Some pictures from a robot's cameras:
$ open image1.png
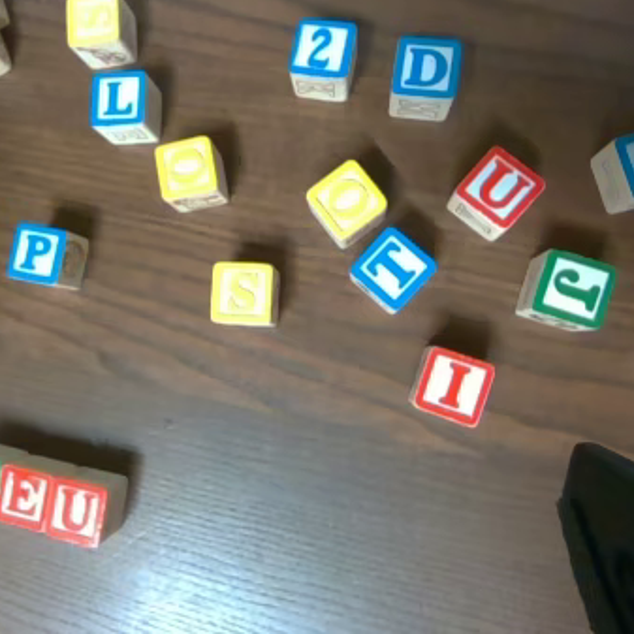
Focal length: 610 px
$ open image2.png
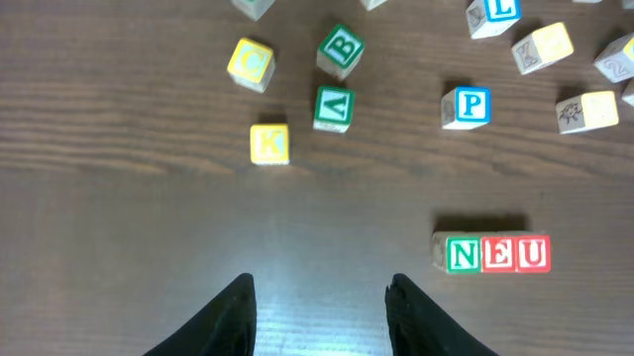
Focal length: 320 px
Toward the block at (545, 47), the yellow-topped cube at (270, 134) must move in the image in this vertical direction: up.
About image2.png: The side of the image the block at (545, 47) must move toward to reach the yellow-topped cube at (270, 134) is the left.
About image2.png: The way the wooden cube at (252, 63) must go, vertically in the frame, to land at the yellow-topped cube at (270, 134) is down.
